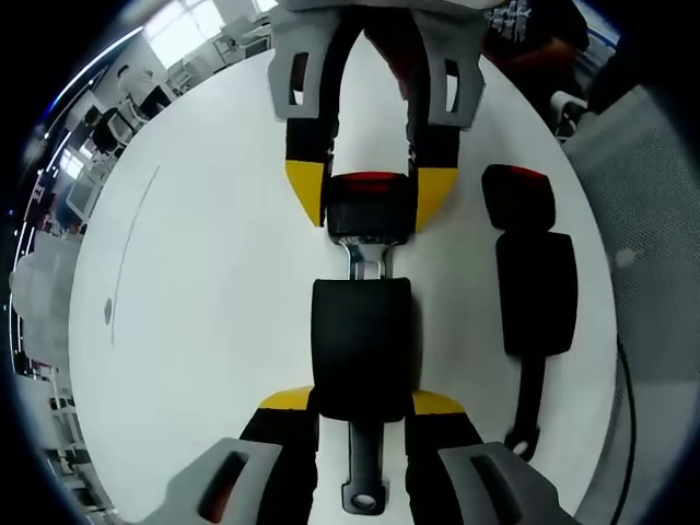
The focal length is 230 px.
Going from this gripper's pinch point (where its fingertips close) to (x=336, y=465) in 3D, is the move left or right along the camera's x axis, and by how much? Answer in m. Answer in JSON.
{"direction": "left", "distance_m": 0.020}

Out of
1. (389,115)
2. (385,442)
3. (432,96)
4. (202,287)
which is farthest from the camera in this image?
(389,115)

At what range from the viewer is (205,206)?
185mm

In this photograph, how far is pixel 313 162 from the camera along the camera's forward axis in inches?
4.17

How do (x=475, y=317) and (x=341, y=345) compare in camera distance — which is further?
(x=475, y=317)

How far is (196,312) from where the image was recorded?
0.157 metres

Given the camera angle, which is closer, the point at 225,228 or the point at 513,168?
the point at 513,168

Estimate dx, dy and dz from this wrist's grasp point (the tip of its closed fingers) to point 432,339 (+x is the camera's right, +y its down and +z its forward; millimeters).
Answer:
(40, -21, 16)

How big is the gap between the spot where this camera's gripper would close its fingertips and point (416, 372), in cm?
3.2

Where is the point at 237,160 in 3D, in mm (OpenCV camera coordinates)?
(-128, -122, 194)

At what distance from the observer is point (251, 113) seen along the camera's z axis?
220mm

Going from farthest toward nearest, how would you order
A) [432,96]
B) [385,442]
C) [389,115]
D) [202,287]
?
[389,115]
[202,287]
[385,442]
[432,96]

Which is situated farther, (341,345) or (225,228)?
(225,228)

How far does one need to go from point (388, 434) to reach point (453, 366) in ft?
0.192

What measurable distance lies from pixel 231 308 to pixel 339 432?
0.380ft

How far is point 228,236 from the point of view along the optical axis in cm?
17.0

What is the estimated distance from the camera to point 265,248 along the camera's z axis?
0.530 ft

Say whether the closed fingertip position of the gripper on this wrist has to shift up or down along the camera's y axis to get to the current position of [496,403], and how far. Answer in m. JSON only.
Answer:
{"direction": "down", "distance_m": 0.022}

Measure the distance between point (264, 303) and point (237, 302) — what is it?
0.024 meters

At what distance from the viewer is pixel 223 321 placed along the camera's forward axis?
0.152m

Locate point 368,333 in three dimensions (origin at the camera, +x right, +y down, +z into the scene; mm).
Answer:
(3, 26, 108)

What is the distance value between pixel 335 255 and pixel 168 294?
17.0cm

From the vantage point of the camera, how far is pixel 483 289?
0.443 ft

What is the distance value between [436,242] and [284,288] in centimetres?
10.6

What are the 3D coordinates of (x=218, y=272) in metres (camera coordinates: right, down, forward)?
(-0.115, -0.004, 0.162)

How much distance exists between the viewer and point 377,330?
0.108 m

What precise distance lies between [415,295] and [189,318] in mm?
181
